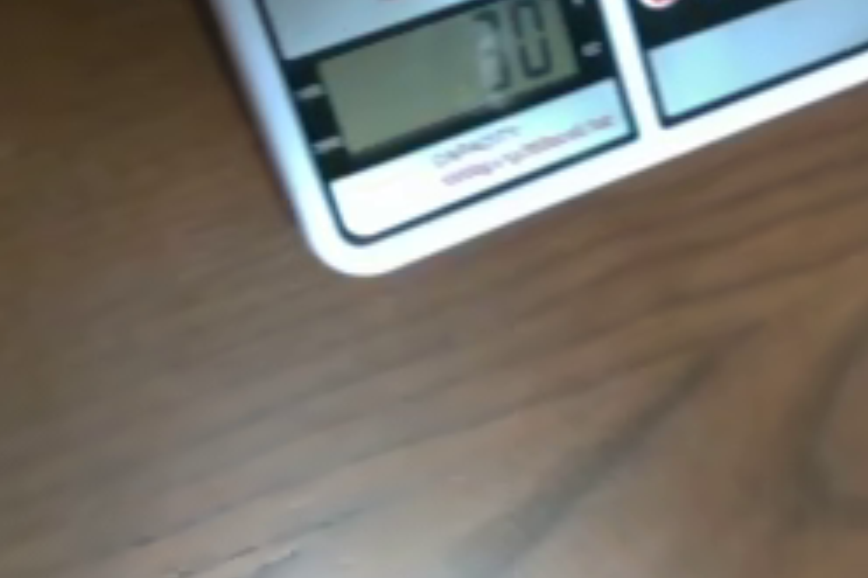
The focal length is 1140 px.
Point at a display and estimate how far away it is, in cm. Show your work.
Pixel: (453, 68)
Edges: (334, 111), (567, 33)
Size in the image = sqrt((567 - 334)**2 + (111 - 33)**2) = 246 px
True size ~ 5.1 cm
Distance = focal length * true size / size in the image = 1140 * 5.1 / 246 = 23.6 cm
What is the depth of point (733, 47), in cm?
24.8
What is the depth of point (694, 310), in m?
0.267
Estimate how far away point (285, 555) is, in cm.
24.1
